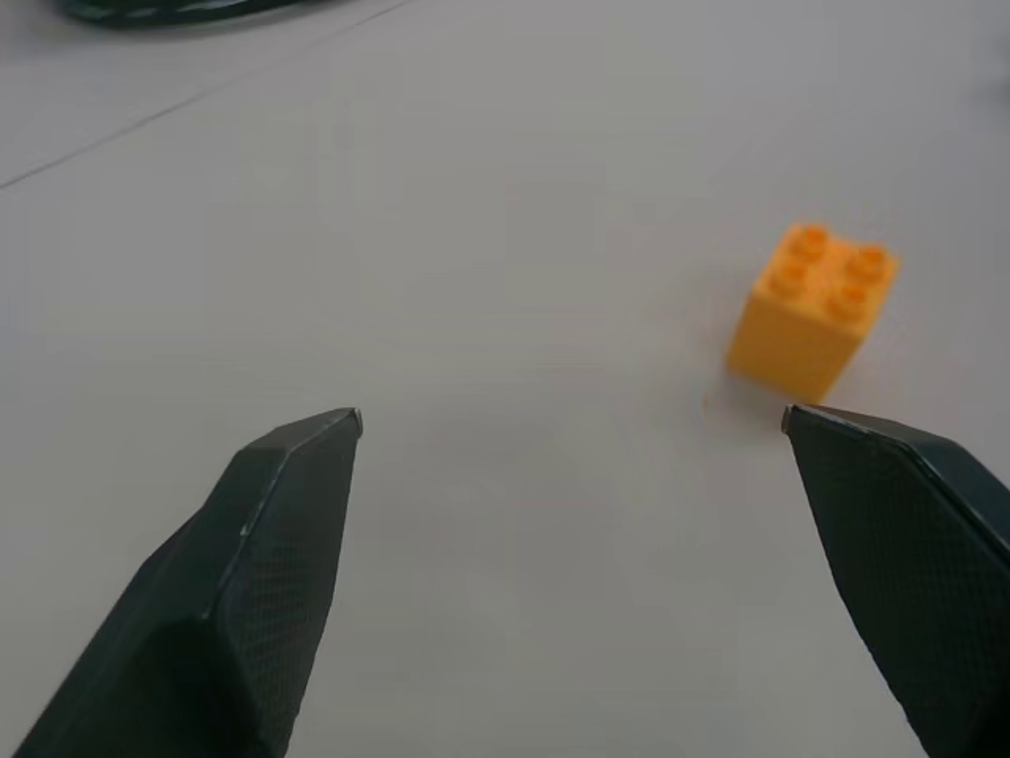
the small yellow-orange studded plastic brick est. width:
2.9cm.
depth reading for the small yellow-orange studded plastic brick:
15.7cm.
the small yellow-orange studded plastic brick long side:
4.3cm.
